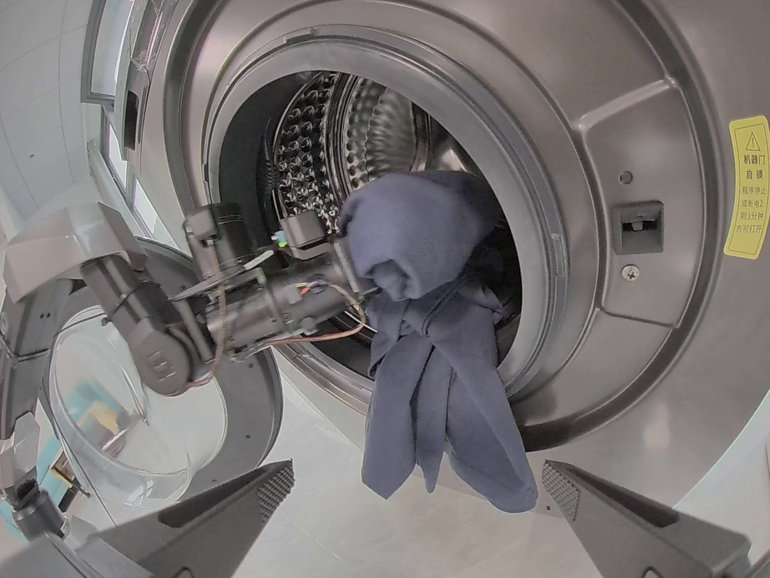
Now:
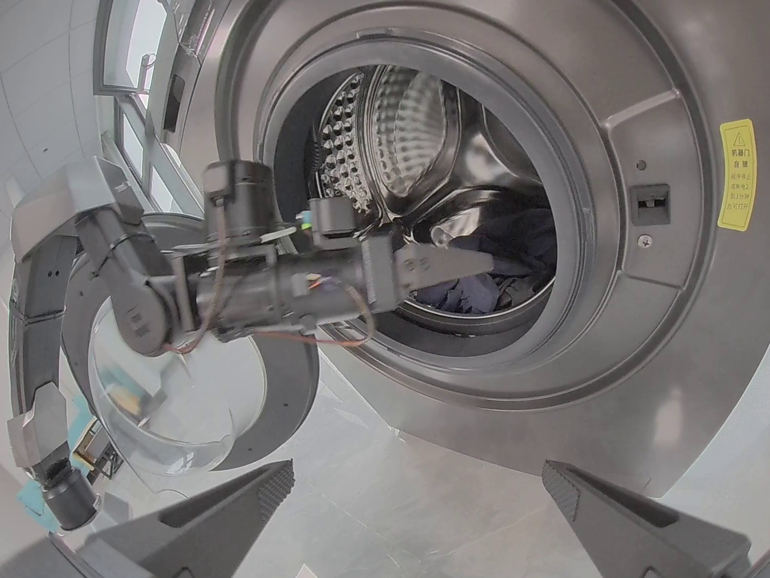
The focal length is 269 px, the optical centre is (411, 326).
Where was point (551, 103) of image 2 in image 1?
[508, 102]
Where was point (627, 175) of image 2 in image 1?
[608, 190]
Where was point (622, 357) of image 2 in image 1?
[601, 401]
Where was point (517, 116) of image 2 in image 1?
[466, 121]
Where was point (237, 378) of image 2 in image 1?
[195, 409]
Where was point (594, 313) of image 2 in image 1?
[567, 355]
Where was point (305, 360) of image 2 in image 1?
[267, 391]
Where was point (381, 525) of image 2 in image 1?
[355, 558]
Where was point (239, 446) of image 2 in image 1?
[200, 478]
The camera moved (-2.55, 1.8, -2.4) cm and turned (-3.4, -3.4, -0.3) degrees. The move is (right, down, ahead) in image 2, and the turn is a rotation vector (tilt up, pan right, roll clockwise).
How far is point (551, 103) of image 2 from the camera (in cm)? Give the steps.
Same point in image 1: (508, 102)
Lens distortion: too large to triangulate
Estimated depth ≈ 9.7 cm
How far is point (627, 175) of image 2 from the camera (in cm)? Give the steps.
Same point in image 1: (608, 190)
Lens distortion: too large to triangulate
Estimated depth ≈ 10.0 cm
